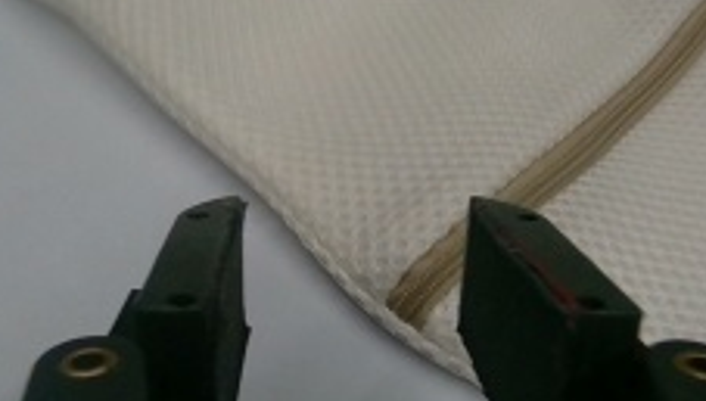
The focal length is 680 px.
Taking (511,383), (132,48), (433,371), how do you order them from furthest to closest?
(132,48), (433,371), (511,383)

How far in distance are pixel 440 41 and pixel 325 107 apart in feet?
0.171

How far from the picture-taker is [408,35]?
0.732 ft

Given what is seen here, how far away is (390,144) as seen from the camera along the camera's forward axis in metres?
0.190

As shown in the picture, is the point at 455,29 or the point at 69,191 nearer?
the point at 69,191

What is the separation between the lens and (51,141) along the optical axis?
17.6 centimetres

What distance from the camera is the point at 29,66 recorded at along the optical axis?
191 mm

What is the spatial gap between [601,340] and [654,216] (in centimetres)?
13.2

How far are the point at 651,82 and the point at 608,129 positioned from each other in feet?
0.099

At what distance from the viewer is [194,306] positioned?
0.238 feet

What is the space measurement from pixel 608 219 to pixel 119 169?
13.1cm

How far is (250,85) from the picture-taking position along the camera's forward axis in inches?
7.72

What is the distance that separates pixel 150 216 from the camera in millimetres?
167

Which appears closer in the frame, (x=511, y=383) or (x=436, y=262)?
(x=511, y=383)

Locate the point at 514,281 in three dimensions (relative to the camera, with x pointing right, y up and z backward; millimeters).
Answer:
(20, -10, -85)

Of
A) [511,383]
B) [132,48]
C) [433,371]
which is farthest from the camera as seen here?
[132,48]

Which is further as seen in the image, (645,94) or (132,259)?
(645,94)

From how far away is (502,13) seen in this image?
0.784ft

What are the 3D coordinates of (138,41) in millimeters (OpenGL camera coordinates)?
(-64, 48, -197)

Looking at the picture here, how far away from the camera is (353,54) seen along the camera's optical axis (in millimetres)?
212

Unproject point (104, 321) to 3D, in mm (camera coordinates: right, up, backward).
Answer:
(-57, -28, -148)

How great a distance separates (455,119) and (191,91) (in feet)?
0.252

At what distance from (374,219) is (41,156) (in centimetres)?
9.0
